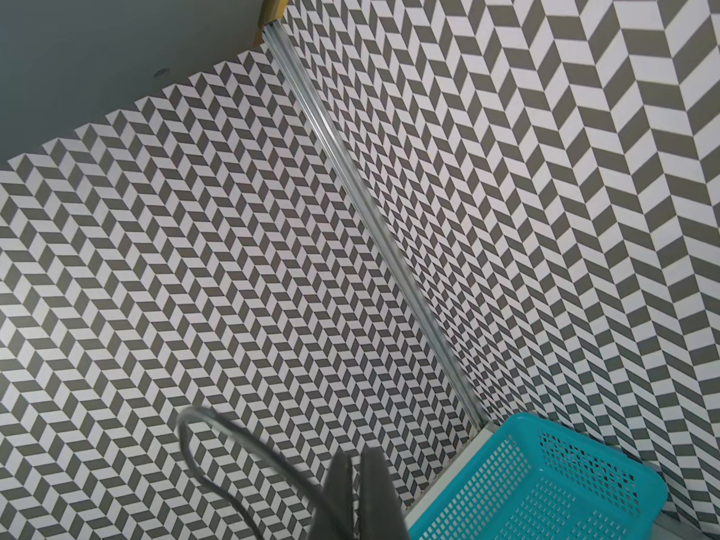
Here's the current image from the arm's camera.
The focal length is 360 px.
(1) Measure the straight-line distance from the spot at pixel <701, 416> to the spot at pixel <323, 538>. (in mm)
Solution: 519 mm
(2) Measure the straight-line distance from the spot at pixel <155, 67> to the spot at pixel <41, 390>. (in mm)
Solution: 505 mm
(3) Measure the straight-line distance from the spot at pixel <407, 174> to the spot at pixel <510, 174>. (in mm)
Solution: 190 mm
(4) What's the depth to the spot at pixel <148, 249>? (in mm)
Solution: 591 mm
